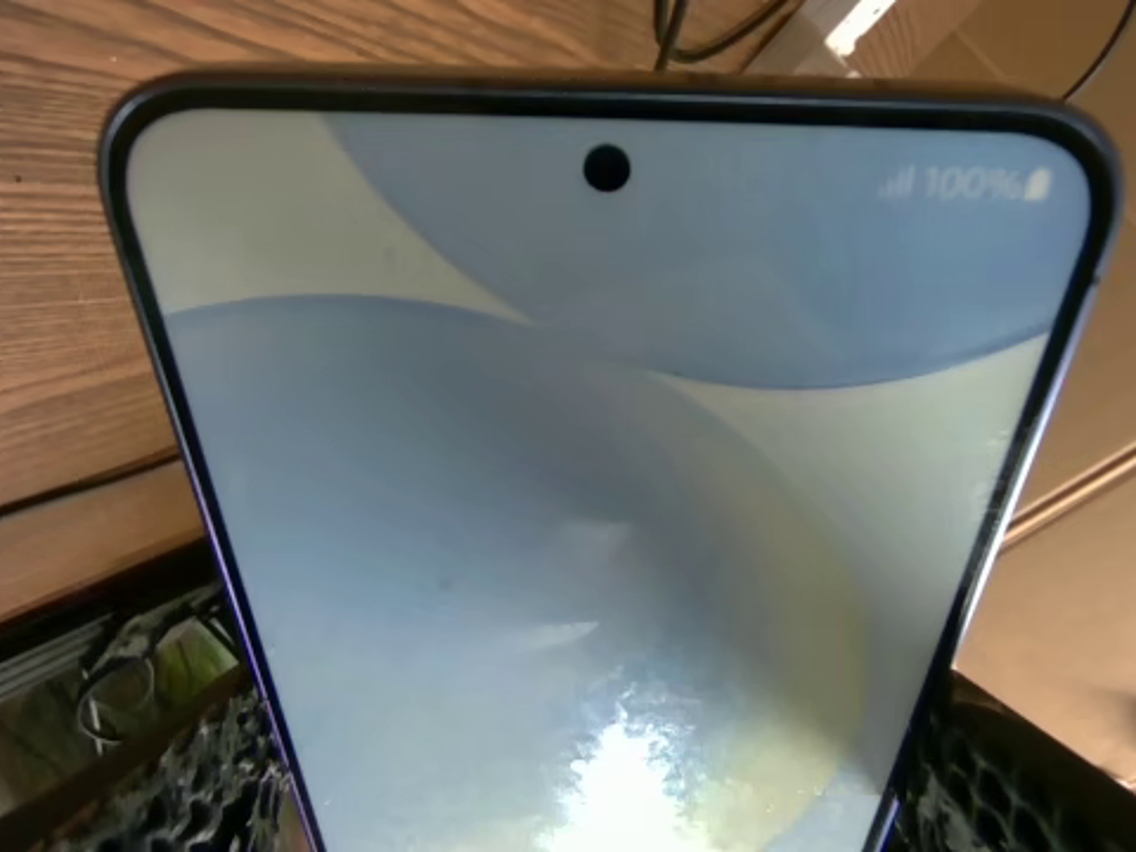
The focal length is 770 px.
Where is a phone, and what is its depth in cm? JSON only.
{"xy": [611, 334], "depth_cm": 6.5}
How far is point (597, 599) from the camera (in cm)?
7.9
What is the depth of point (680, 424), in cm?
6.9
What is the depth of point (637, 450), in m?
0.07
